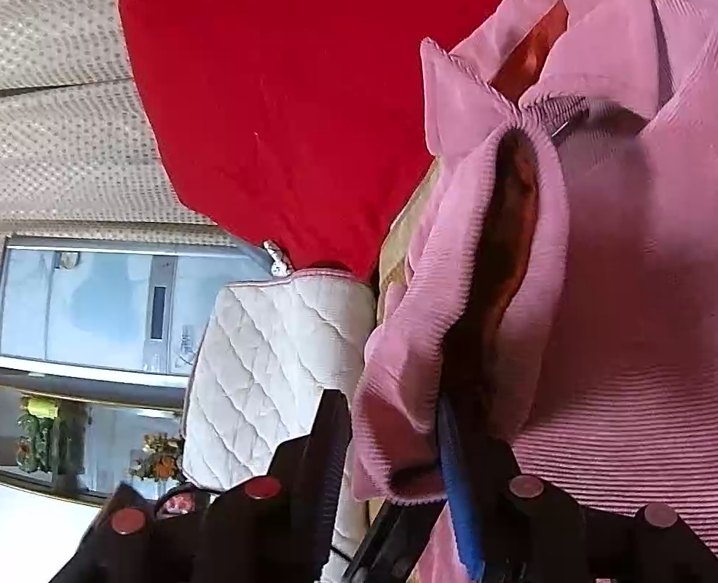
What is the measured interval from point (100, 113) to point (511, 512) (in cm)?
126.1

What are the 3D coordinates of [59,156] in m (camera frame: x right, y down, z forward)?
(-0.900, -0.392, 1.091)

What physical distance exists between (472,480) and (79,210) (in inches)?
64.91

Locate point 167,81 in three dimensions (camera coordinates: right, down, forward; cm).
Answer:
(-26.4, -28.1, 52.6)

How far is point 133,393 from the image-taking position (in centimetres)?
152.6

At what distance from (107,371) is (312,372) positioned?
1.095 metres

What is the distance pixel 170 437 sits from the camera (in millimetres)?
1868

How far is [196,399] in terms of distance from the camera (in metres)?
1.047

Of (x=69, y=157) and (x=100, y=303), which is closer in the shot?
(x=69, y=157)

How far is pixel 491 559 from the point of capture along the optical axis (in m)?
0.065

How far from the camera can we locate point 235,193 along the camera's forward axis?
73.7 centimetres

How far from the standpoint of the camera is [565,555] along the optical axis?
5.7 cm

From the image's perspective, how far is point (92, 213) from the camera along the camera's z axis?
1385 mm

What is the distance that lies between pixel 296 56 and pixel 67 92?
881 millimetres

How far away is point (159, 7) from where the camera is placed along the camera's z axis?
407 millimetres

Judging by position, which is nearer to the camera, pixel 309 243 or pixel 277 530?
pixel 277 530
